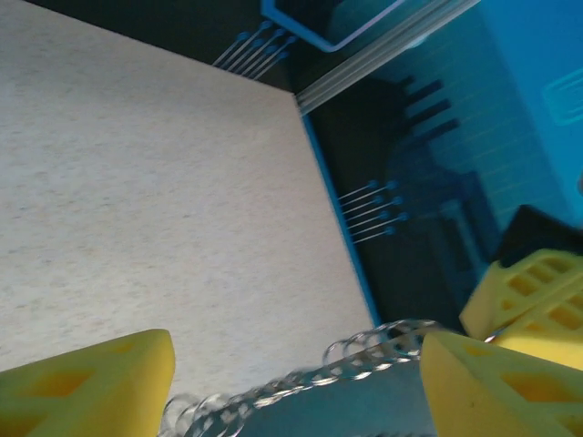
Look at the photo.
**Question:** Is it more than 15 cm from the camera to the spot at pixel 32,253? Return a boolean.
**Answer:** true

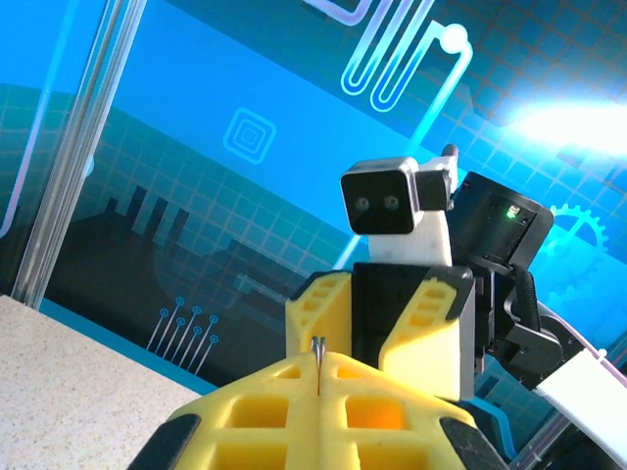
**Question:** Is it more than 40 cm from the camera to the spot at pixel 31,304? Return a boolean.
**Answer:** true

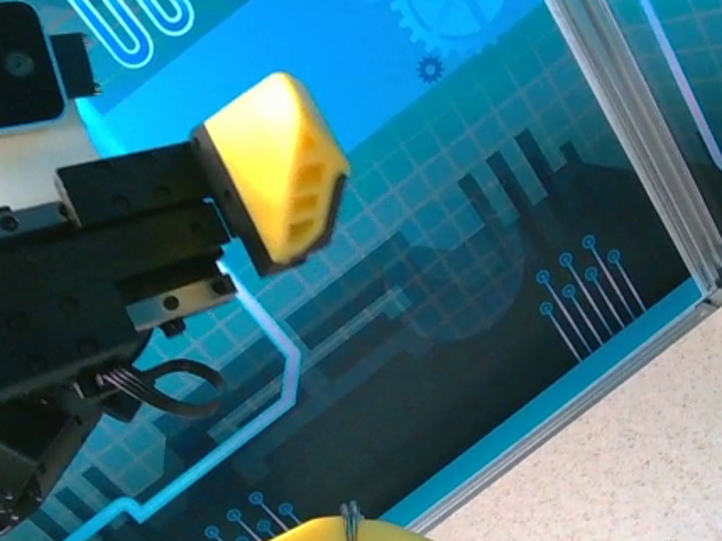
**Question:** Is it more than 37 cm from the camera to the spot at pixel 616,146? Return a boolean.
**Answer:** true

